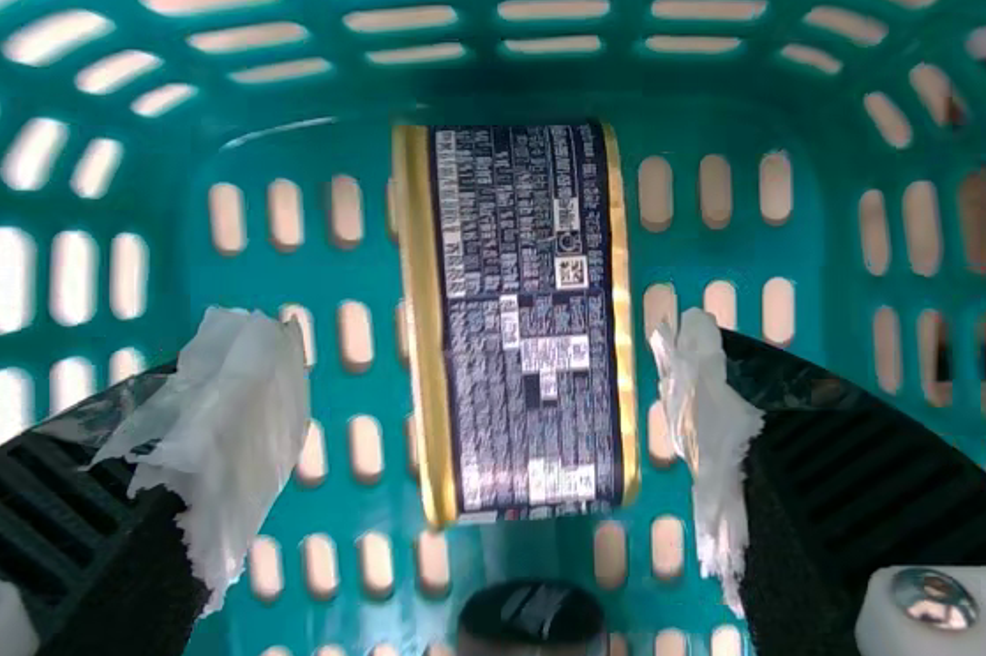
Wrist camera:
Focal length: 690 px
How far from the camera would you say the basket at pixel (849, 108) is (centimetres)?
18.1 centimetres, roughly.

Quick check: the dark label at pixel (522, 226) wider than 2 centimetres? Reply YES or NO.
YES

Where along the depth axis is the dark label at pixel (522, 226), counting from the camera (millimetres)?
I'd say 155 millimetres.

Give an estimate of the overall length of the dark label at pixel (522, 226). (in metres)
Around 0.090 metres, longest side.

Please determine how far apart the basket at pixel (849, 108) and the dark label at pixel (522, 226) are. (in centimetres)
approx 9.7 centimetres

